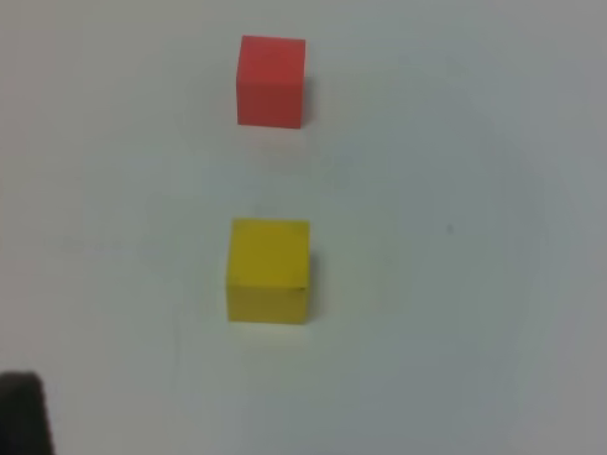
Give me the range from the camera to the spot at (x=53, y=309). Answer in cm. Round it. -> 40
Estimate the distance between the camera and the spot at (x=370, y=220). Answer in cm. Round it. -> 44
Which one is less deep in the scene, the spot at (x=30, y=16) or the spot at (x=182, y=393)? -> spot at (x=182, y=393)
